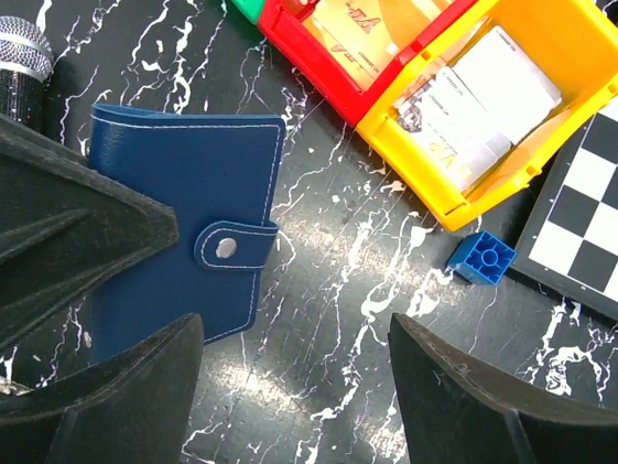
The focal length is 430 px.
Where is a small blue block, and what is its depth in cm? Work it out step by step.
Location: (483, 258)
Endpoints: (468, 279), (496, 238)
Apparent span = sqrt((496 - 468)^2 + (279 - 238)^2) = 50 px
Actual span: about 4.0 cm
Depth = focal length * actual span / apparent span = 430 * 4.0 / 50 = 34.4 cm
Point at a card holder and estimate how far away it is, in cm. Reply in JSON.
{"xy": [206, 165], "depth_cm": 15.6}
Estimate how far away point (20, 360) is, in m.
0.374
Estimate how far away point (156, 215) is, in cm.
14.6
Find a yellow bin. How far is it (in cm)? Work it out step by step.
Location: (586, 55)
Endpoints: (444, 31), (553, 152)
Apparent span = sqrt((553 - 444)^2 + (152 - 31)^2) = 163 px
Actual span: about 11.9 cm
Depth = focal length * actual span / apparent span = 430 * 11.9 / 163 = 31.4 cm
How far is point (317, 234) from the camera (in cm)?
38.4
